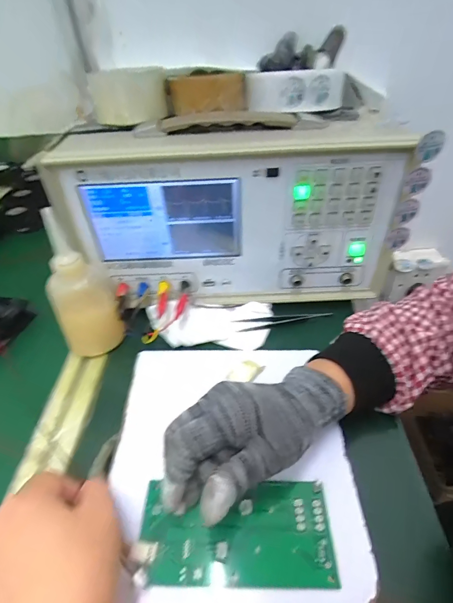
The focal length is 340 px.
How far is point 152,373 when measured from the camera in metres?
0.346

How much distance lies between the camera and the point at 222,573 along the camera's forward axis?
22.8 centimetres

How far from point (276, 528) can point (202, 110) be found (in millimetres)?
384

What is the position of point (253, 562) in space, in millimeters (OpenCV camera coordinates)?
(18, 176, 230)

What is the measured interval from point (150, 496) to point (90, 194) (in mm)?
278

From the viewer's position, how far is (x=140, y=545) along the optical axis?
235 millimetres

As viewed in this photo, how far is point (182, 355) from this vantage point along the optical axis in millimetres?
364

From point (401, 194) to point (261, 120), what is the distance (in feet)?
0.509

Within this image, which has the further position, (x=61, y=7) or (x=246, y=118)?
(x=61, y=7)

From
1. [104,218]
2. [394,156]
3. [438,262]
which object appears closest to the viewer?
[394,156]

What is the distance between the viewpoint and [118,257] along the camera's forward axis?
0.390 metres

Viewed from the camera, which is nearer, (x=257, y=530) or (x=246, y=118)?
(x=257, y=530)

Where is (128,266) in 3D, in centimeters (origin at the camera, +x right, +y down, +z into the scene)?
(-11.3, -4.0, 39.8)

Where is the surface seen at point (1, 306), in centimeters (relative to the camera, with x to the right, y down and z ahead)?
(-29.3, 0.7, 44.6)

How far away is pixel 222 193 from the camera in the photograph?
34.1 centimetres

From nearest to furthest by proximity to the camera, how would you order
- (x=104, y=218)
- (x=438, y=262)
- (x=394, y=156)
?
(x=394, y=156), (x=104, y=218), (x=438, y=262)

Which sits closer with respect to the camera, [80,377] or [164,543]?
[164,543]

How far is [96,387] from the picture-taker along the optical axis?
36.2 cm

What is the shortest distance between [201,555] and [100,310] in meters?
0.236

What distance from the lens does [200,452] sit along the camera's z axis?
0.228 meters

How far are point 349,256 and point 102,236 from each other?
0.276 meters

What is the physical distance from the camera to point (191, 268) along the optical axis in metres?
0.402

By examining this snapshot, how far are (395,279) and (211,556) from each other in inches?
19.70
